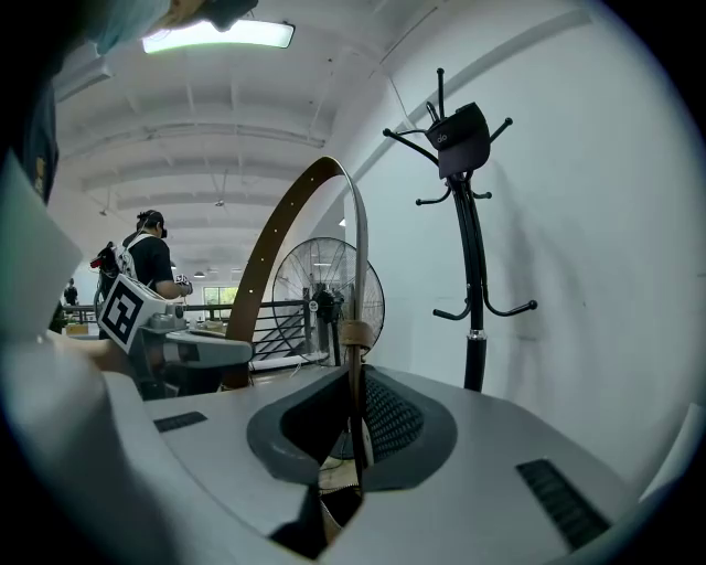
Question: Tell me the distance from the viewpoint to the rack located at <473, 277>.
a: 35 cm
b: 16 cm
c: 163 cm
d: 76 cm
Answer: a

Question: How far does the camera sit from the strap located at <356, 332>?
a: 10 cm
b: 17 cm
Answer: a

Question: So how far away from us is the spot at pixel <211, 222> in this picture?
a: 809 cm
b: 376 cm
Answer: b

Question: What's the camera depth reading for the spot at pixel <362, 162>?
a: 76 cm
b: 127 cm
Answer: b

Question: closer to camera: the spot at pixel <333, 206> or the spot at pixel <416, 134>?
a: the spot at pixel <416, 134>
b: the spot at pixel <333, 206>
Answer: a

